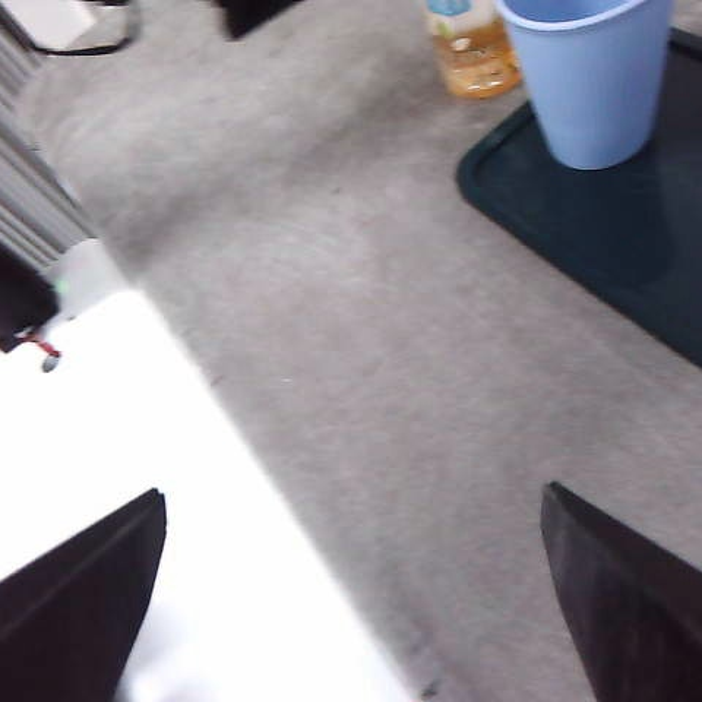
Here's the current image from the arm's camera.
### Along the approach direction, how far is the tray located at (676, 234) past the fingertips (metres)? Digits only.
0.231

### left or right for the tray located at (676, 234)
right

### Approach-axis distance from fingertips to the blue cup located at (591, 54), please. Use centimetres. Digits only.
22.6

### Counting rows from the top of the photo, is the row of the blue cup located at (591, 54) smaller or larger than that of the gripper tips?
smaller

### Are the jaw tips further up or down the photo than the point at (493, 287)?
down

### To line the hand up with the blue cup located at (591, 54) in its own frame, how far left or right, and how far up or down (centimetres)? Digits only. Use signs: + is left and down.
[-10.9, -8.8]

